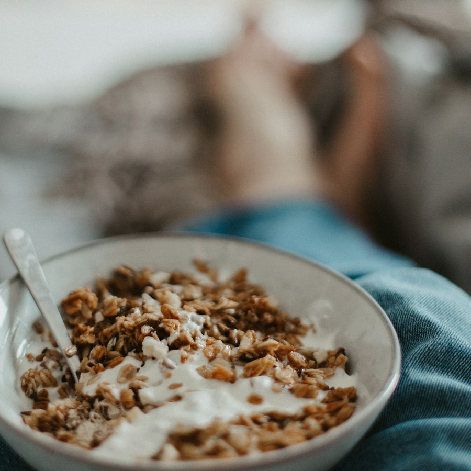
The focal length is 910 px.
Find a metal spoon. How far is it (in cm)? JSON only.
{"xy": [39, 290], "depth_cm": 37.6}
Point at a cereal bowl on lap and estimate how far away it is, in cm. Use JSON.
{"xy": [183, 372], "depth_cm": 33.4}
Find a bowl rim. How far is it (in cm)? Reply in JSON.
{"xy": [188, 464], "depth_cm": 28.4}
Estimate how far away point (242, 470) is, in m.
0.282
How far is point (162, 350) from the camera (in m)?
0.341
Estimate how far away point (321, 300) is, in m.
0.384
